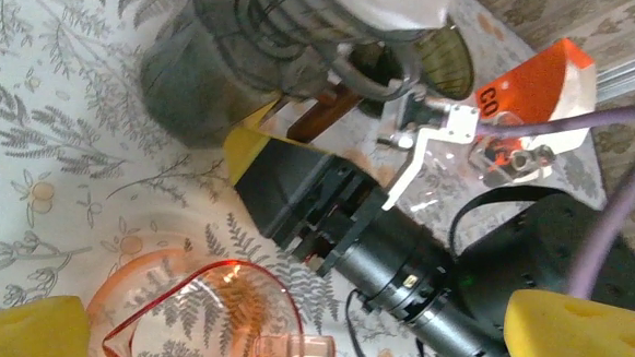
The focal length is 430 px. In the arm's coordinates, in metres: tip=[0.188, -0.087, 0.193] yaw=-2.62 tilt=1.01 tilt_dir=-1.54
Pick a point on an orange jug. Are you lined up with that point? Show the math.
Orange jug: pixel (210, 342)
Going straight down, the gripper lands at: (94, 326)
Offset right in the picture ≈ 0.070 m
Offset up in the picture ≈ -0.008 m
Picture right, in the arm's axes = (cos(yaw), sin(yaw)) = (cos(-2.62), sin(-2.62)) = (-0.867, -0.498)
Picture up, in the arm's axes = (-sin(yaw), cos(yaw)) = (0.498, -0.867)
Move = offset right × picture right + offset up × picture up = 0.070 × (-0.867, -0.498) + (-0.008) × (0.498, -0.867) = (-0.065, -0.028) m
Goal = tip + move = (0.188, -0.087) + (-0.065, -0.028) = (0.123, -0.115) m
Length of the move = √((-0.065)² + (-0.028)²) = 0.071 m
Lined up (within 0.02 m)? 0.071 ≥ 0.02, so no
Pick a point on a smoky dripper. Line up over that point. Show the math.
Smoky dripper: pixel (254, 15)
Going straight down, the gripper lands at: (94, 326)
Offset right in the picture ≈ 0.031 m
Offset up in the picture ≈ 0.151 m
Picture right, in the arm's axes = (cos(yaw), sin(yaw)) = (cos(-2.62), sin(-2.62)) = (-0.867, -0.498)
Picture up, in the arm's axes = (-sin(yaw), cos(yaw)) = (0.498, -0.867)
Move = offset right × picture right + offset up × picture up = 0.031 × (-0.867, -0.498) + 0.151 × (0.498, -0.867) = (0.048, -0.146) m
Goal = tip + move = (0.188, -0.087) + (0.048, -0.146) = (0.236, -0.233) m
Length of the move = √(0.048² + (-0.146)²) = 0.154 m
Lined up already (within 0.02 m)? 0.154 ≥ 0.02, so no
